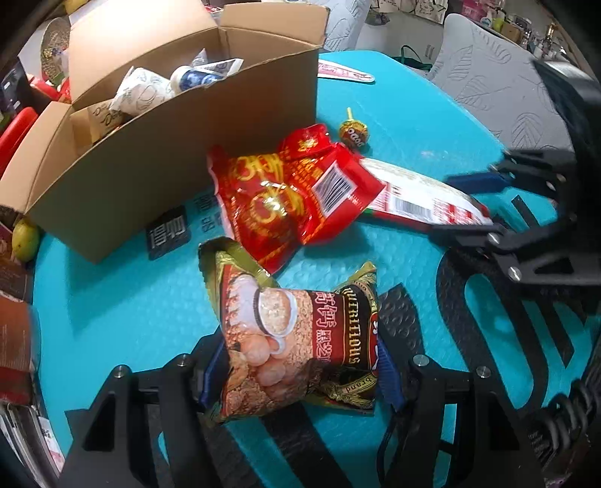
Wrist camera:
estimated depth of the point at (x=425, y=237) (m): 0.145
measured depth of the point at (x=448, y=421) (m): 0.092
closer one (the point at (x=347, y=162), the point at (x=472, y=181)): point at (x=347, y=162)
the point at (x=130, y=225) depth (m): 0.140
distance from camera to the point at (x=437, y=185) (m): 0.150
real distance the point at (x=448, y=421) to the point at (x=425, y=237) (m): 0.128
